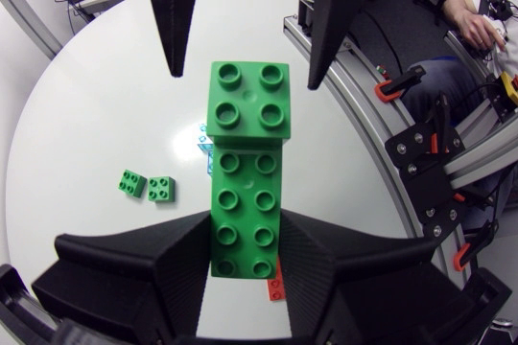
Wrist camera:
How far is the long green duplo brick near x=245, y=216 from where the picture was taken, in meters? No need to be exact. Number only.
0.09
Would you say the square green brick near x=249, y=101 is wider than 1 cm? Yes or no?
yes
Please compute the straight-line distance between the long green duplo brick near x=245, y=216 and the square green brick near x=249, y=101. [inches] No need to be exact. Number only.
2
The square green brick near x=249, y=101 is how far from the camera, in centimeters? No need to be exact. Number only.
9
